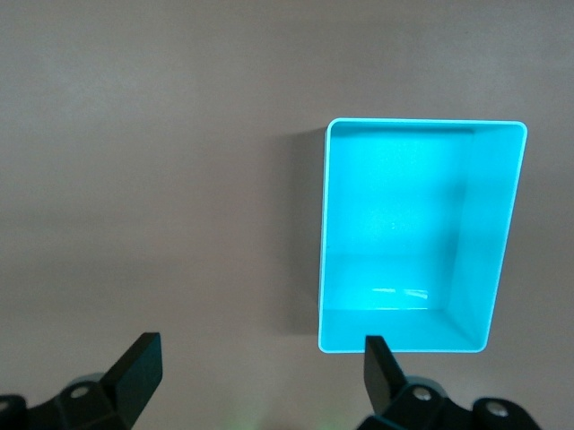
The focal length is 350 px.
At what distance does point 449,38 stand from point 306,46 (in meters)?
0.196

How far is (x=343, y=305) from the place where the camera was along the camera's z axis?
580mm

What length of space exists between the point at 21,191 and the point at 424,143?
0.610m

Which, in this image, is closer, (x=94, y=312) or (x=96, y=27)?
(x=96, y=27)

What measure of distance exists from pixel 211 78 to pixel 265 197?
7.27 inches

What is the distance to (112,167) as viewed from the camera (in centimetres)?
51.3

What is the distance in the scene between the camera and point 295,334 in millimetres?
593

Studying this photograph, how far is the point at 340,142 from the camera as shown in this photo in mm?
507

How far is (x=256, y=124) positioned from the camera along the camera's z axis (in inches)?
19.62

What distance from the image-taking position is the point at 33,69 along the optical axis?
476 mm

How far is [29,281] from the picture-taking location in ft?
1.841

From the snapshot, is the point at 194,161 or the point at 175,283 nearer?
the point at 194,161

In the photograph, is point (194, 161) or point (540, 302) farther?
point (540, 302)

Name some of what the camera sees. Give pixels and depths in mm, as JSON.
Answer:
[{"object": "bin", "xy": [335, 224], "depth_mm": 541}]

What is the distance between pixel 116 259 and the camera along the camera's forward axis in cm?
55.3

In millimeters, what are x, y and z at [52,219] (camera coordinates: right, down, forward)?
(-368, 6, 534)

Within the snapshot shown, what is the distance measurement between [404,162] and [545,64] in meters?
0.231

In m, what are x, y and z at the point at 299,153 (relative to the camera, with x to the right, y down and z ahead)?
(0.014, -0.092, 0.510)
